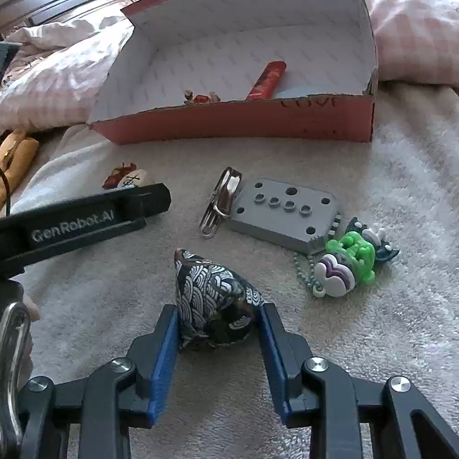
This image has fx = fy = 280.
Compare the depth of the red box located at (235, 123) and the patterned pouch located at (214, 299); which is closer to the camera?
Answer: The patterned pouch
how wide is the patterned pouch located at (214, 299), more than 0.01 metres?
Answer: Yes
